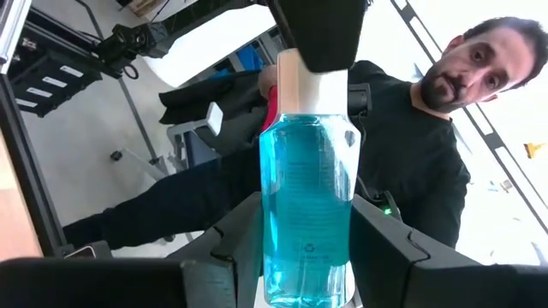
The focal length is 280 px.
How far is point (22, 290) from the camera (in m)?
0.037
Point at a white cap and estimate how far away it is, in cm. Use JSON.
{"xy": [312, 93], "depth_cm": 9.0}
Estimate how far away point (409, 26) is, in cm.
249.5
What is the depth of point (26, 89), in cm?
57.5
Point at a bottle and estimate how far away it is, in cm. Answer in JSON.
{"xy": [309, 142], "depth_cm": 9.9}
